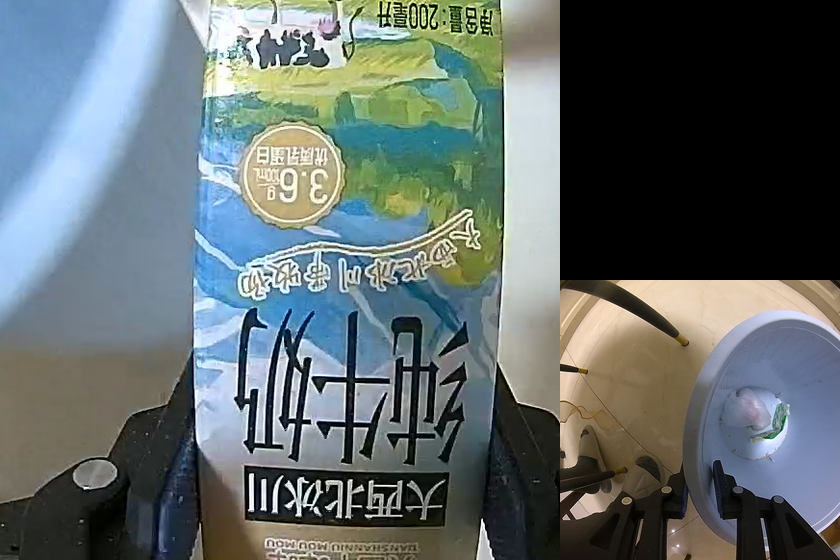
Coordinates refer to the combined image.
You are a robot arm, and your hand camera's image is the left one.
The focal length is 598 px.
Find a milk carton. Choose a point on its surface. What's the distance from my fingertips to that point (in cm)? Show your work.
Where the fingertips would meet: at (341, 379), depth: about 12.9 cm
Milk carton: at (348, 286), depth: about 9.0 cm
Forward = object depth - fingertip depth = 9.0 - 12.9 = -3.9 cm
Right of the fingertips: about 0.1 cm
Down from the fingertips: about -2.6 cm
Straight-line distance = sqrt(forward^2 + right^2 + down^2) = sqrt((-3.9)^2 + 0.1^2 + (-2.6)^2) = 4.7 cm
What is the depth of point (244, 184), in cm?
8.9
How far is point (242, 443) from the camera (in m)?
0.089
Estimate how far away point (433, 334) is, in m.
0.090
